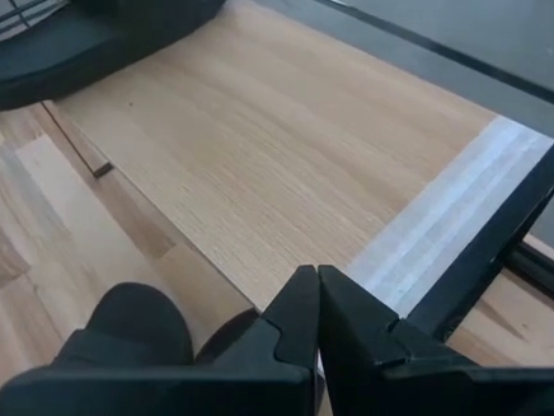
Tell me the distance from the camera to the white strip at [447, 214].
Looks like 22.4 cm.
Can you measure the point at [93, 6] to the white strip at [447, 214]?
Looks like 31.0 cm.
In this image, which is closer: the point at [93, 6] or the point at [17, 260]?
The point at [93, 6], by the look of it.
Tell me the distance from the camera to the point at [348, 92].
Roughly 29.4 cm.
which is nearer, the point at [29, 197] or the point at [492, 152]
I'd say the point at [492, 152].
